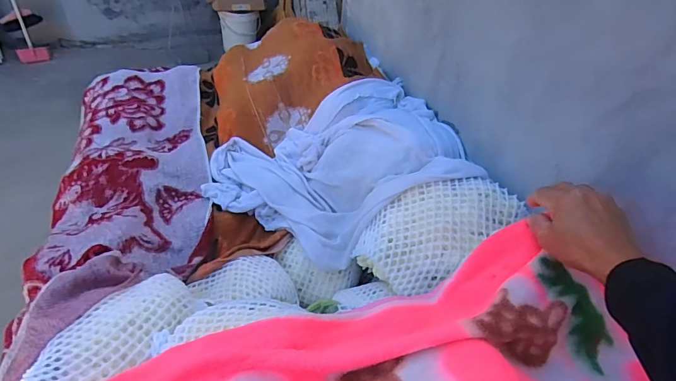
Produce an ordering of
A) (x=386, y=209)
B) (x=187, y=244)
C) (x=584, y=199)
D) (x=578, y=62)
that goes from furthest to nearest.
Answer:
(x=187, y=244)
(x=386, y=209)
(x=578, y=62)
(x=584, y=199)

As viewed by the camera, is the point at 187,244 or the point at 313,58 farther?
the point at 313,58

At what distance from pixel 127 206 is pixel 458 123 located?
0.720m

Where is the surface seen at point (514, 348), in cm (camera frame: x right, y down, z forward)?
(18.9, 16.9, 42.7)

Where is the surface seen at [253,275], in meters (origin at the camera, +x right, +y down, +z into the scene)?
(-0.145, 0.146, 0.683)

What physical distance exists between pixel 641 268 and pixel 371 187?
44.9 centimetres

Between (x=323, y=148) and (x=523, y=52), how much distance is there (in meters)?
0.419

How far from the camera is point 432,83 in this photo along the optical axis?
87.7 cm

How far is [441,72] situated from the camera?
841 millimetres

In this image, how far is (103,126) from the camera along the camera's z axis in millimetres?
1071

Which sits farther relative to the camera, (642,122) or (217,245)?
(217,245)

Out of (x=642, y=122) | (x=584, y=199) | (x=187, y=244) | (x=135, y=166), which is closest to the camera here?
(x=584, y=199)

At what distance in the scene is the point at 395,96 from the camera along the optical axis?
0.933 m

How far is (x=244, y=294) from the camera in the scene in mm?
651

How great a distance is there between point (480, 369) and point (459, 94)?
0.570m

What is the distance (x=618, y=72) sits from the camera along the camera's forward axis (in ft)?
1.601

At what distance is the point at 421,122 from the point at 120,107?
0.874 m

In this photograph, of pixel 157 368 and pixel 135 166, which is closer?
pixel 157 368

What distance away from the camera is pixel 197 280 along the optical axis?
73.1 cm

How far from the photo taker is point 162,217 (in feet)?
2.830

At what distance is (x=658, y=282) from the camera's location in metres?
0.337

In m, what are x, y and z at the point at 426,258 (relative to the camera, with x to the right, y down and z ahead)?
(0.135, 0.104, 0.610)

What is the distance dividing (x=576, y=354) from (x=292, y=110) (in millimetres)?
794
